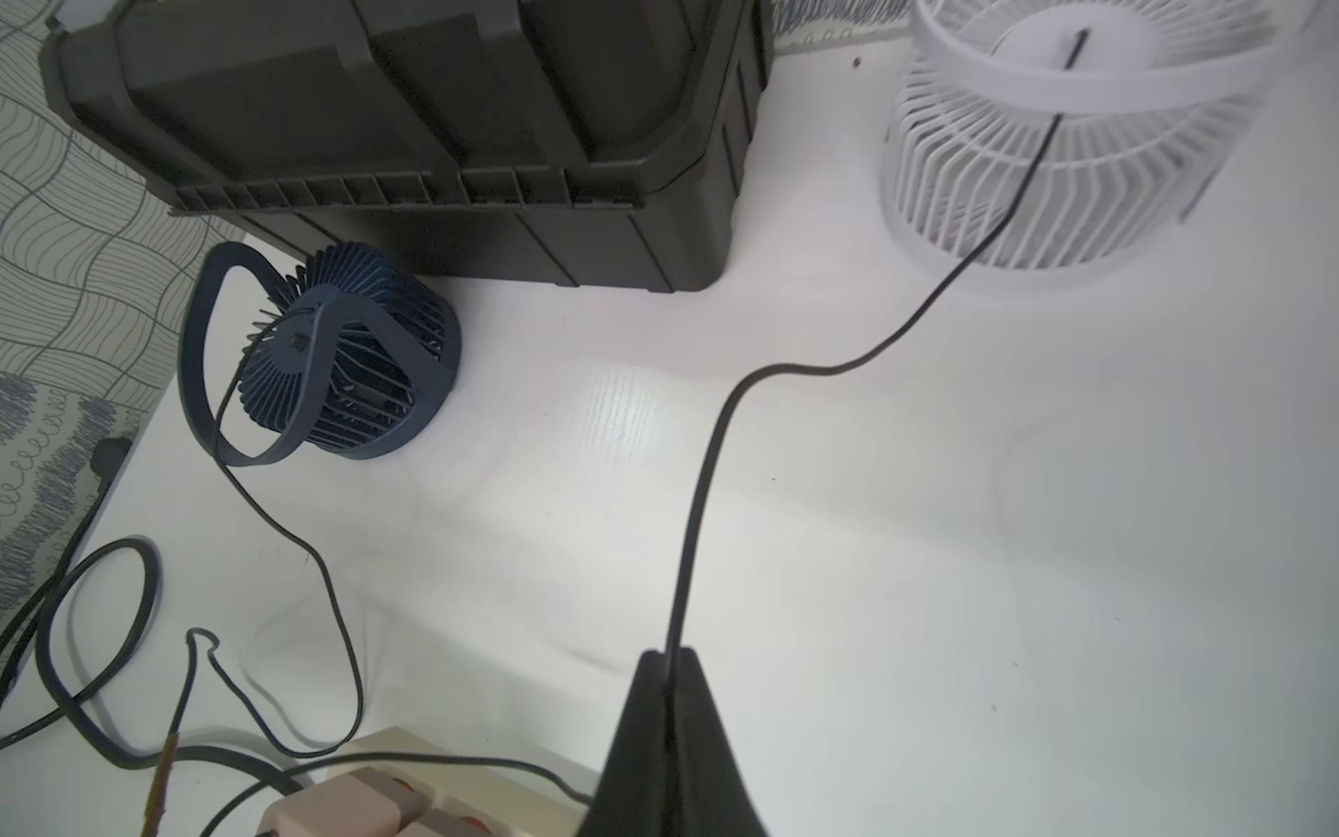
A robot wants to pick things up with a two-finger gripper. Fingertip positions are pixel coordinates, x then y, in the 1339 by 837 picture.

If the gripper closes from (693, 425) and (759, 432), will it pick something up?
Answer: Yes

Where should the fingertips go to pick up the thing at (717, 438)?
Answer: [[690, 423], [762, 434]]

